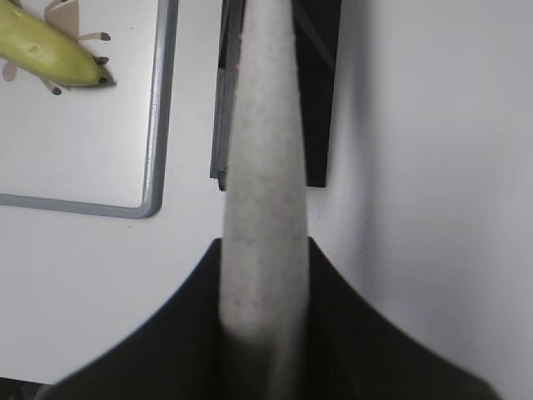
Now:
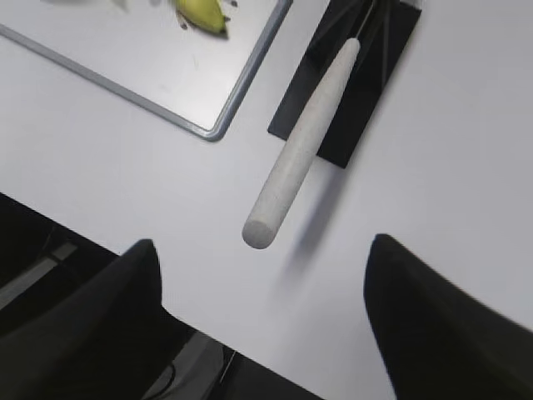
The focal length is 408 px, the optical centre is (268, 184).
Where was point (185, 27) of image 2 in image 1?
[58, 92]
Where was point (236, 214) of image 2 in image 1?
hidden
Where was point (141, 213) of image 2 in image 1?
[101, 335]
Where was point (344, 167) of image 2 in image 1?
[322, 189]
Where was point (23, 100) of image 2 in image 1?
out of view
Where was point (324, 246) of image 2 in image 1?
hidden
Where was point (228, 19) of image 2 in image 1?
[106, 59]
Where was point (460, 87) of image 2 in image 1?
[434, 28]
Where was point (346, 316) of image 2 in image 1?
hidden
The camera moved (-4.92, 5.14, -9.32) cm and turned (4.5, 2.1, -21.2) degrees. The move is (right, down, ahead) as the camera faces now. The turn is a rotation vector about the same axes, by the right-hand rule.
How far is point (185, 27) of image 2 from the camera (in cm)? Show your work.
Same point in image 1: (58, 92)
Lens distortion: small
With the camera's turn undone = (58, 92) rotated by (-4.5, -2.1, 21.2) degrees = (86, 51)
Shift in x = 86 - 185 = -99 px
Pixels from centre = 86 - 268 = -182 px
Depth = (focal length * move right - pixels from centre * move ahead) / shift = (408 * (-4.92) - (-182) * (-9.32)) / (-99) = (-2007.36 - 1696.24) / (-99) = -3703.6 / (-99) = 37.4 cm
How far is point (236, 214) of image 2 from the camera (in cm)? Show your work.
Same point in image 1: hidden, so can't triangulate
Depth by eye ~ 37.3 cm
